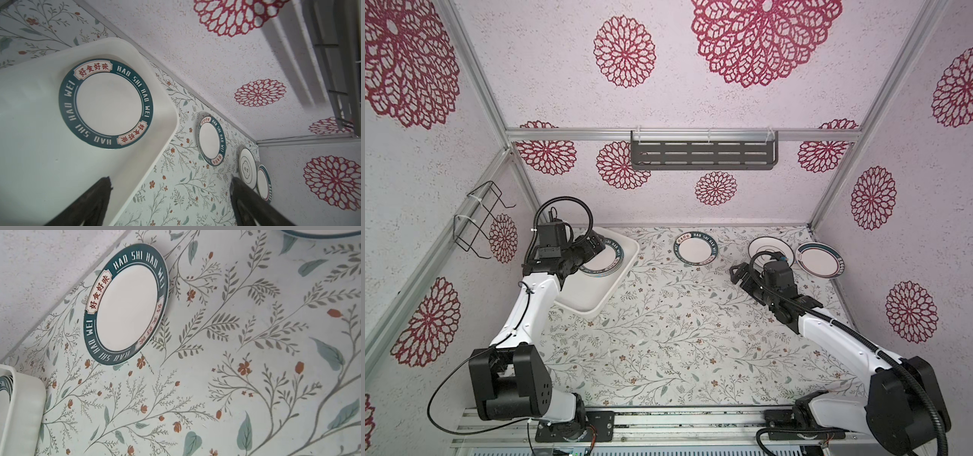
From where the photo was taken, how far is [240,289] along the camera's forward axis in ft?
0.89

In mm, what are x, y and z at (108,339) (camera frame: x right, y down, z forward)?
(-116, -6, 363)

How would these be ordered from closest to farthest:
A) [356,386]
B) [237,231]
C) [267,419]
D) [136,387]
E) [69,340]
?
1. [356,386]
2. [267,419]
3. [237,231]
4. [136,387]
5. [69,340]

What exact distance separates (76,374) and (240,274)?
1.010 ft

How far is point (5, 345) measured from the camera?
625mm

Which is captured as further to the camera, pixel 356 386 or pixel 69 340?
pixel 69 340

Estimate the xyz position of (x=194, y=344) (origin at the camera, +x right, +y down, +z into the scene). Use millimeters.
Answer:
(15, 3, 284)

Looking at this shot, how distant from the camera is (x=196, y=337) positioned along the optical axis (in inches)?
11.22

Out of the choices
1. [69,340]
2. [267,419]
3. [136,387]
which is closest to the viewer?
[267,419]

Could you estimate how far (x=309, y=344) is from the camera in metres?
0.22

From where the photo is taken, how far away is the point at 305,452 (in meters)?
0.20

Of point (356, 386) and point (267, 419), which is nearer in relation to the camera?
point (356, 386)

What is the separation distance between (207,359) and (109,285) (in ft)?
0.75

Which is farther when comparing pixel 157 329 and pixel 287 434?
pixel 157 329

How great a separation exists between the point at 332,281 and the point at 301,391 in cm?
9.4

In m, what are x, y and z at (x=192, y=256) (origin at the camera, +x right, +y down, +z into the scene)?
(0.013, -0.106, 0.322)

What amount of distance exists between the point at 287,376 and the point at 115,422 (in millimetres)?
224

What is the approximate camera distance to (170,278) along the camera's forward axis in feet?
1.10

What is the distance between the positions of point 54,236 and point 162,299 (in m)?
0.28

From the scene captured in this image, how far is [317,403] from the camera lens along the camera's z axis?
0.674ft

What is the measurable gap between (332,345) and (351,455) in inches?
3.17

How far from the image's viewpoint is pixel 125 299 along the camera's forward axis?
36.7 cm

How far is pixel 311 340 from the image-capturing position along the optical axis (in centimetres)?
22.1
